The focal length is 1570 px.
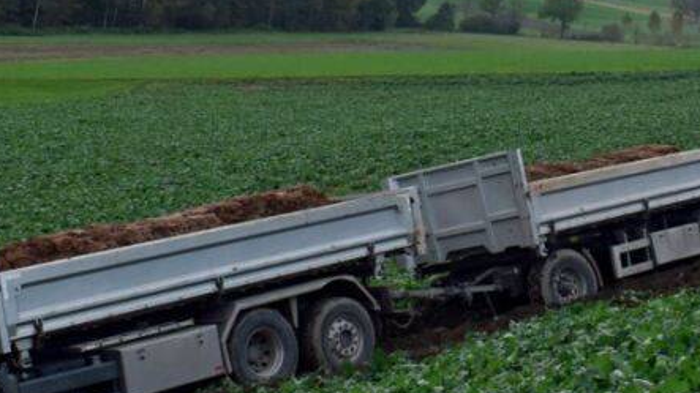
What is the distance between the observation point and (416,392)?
47.1 ft

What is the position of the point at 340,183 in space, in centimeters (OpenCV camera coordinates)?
(-23, -30, 3769)

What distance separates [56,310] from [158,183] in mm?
20030

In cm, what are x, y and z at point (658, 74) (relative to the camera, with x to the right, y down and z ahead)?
(1542, -615, 8149)

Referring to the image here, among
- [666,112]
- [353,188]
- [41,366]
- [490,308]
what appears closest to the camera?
[41,366]

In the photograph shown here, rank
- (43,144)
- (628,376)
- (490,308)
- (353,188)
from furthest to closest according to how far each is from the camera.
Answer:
(43,144) → (353,188) → (490,308) → (628,376)

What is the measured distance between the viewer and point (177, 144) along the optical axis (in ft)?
149

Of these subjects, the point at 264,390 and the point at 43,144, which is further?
the point at 43,144

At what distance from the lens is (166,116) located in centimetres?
5681

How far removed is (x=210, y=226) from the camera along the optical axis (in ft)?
60.3

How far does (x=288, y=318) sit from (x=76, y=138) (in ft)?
99.8

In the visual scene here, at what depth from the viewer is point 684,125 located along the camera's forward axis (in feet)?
159

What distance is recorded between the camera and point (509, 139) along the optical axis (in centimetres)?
4493

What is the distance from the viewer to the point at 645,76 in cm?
8059

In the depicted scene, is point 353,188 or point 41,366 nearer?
point 41,366

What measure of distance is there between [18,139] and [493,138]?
1419cm

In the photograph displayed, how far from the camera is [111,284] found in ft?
53.7

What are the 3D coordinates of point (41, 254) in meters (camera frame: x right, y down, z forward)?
(-3.38, 0.65, 17.10)

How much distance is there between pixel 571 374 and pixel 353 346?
5562mm

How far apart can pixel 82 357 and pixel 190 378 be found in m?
1.20

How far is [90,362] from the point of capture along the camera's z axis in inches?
645

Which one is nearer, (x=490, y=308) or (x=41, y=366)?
(x=41, y=366)

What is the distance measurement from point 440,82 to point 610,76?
8750 mm
